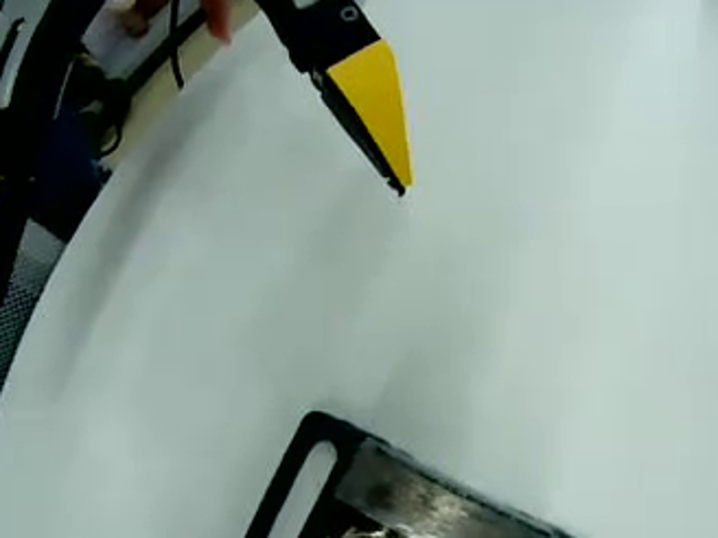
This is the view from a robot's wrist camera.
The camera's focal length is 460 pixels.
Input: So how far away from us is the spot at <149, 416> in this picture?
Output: approximately 19.3 cm
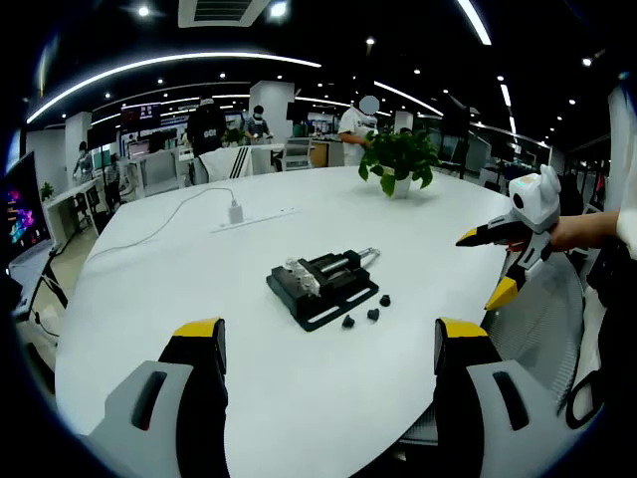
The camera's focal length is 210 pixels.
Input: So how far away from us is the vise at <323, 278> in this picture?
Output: approximately 30.2 cm
